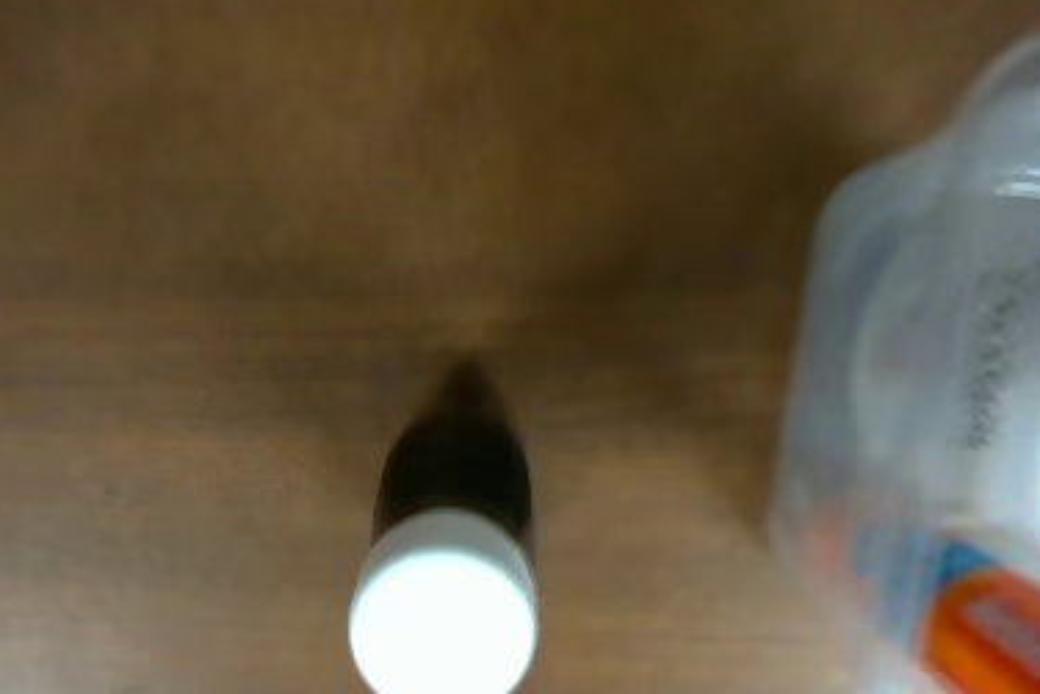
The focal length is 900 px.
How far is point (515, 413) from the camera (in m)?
0.245
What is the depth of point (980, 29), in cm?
22.5
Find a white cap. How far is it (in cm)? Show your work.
Position in the image: (443, 631)
Opposite edges: (352, 616), (535, 616)
Size in the image = 535 − 352 = 183 px
Real size ≈ 2.8 cm
Depth = focal length × real size ÷ size in the image = 900 × 2.8 ÷ 183 = 13.8 cm
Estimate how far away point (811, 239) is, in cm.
23.6
